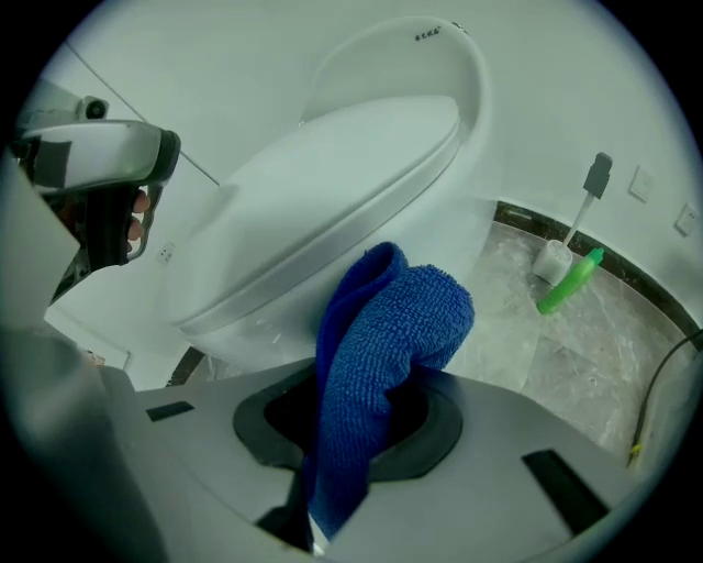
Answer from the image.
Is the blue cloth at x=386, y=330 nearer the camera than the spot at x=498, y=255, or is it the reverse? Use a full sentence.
Between the blue cloth at x=386, y=330 and the spot at x=498, y=255, the one that comes first in depth is the blue cloth at x=386, y=330.
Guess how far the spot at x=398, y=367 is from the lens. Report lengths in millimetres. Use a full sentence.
The spot at x=398, y=367 is at a depth of 64 mm.
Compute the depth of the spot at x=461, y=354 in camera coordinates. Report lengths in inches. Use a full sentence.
The distance between the lens and the spot at x=461, y=354 is 14.5 in.
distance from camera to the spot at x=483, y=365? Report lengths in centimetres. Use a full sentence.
The distance from the camera to the spot at x=483, y=365 is 33.2 cm.
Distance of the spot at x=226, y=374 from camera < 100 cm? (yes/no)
Yes
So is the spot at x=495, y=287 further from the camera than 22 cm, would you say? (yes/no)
Yes
